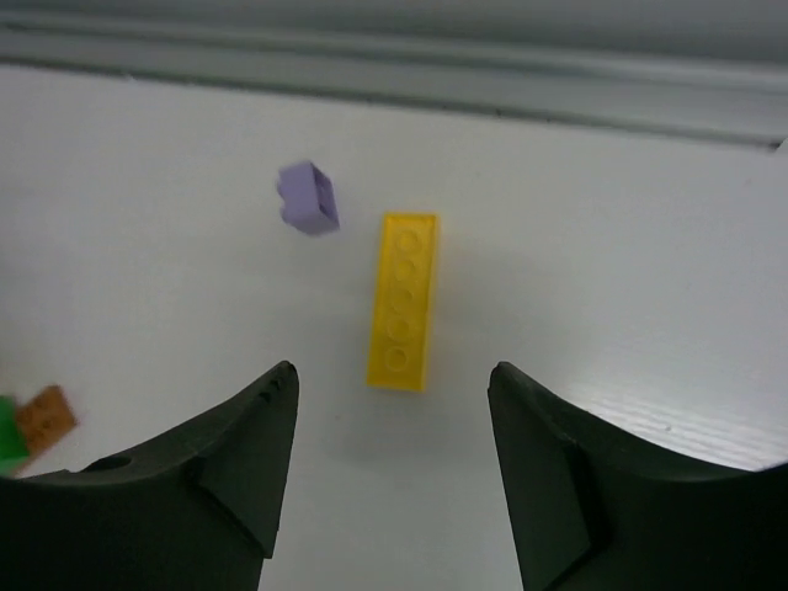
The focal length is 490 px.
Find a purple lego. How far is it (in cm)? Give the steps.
Pixel: (304, 190)
Opposite edges: (299, 162), (313, 234)
Size in pixels = √((313 - 299)² + (234 - 162)²) = 73 px
Real size ≈ 4.0 cm
Depth = focal length · real size / size in pixels = 490 · 4.0 / 73 = 26.8 cm
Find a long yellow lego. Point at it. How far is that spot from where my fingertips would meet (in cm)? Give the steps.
Where the fingertips would meet: pixel (393, 375), depth ≈ 14.9 cm
Long yellow lego: pixel (409, 245), depth ≈ 26.7 cm
Forward = object depth - fingertip depth = 26.7 - 14.9 = 11.8 cm
Right of the fingertips ≈ 0.7 cm
Down from the fingertips ≈ -5.3 cm
Distance = √(forward² + right² + down²) = √(11.8² + 0.7² + (-5.3)²) = 13.0 cm
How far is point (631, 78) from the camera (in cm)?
27.4
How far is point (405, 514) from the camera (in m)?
0.255
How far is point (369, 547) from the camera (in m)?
0.257
